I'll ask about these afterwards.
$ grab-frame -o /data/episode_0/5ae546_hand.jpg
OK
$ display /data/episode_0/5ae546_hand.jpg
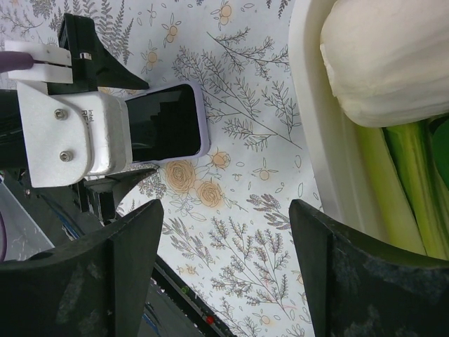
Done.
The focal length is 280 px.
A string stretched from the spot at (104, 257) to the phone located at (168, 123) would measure 213 mm.
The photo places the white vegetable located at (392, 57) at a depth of 111 mm.
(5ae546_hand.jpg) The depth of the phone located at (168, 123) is 280 mm.
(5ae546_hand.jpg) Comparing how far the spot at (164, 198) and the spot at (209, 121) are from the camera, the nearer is the spot at (209, 121).
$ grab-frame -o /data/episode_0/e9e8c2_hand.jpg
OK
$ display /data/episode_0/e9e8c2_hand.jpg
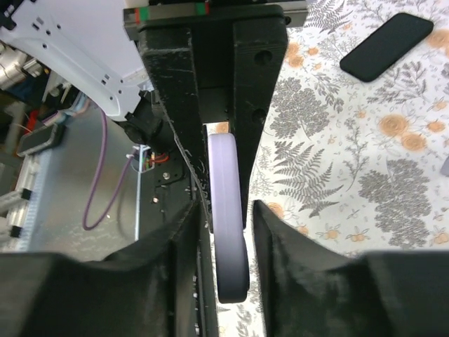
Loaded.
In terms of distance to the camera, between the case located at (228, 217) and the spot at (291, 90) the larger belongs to the spot at (291, 90).
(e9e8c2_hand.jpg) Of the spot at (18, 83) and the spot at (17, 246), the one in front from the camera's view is the spot at (17, 246).
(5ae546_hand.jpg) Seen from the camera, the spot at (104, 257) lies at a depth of 81 mm.
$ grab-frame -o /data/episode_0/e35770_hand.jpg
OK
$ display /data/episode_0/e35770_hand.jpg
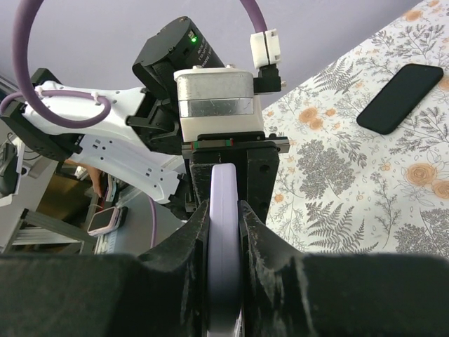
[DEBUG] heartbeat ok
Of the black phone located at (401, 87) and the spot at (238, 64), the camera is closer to the black phone located at (401, 87).
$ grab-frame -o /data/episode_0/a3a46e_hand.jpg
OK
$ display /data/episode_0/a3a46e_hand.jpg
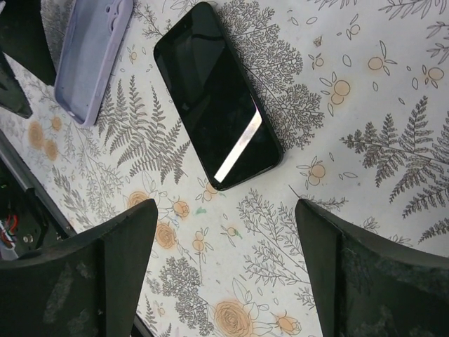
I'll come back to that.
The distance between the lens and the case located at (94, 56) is 303 mm.
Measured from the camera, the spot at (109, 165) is 316 mm away.
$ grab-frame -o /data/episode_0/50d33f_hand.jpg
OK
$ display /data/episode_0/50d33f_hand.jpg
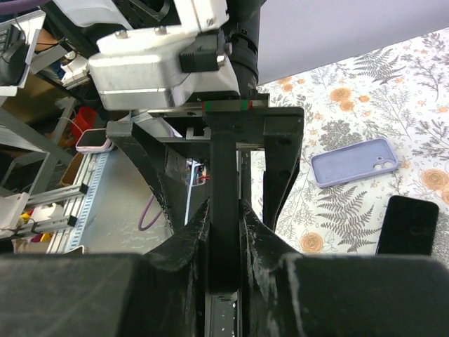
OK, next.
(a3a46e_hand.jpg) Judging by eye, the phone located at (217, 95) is 226 mm from the camera.
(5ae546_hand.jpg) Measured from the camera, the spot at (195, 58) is 266 mm away.
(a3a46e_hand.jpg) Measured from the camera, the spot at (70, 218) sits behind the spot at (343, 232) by 273 mm.
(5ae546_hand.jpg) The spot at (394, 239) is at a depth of 183 mm.
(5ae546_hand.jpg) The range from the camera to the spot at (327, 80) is 148 mm.
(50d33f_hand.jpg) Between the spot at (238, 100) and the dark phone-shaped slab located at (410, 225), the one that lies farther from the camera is the dark phone-shaped slab located at (410, 225).
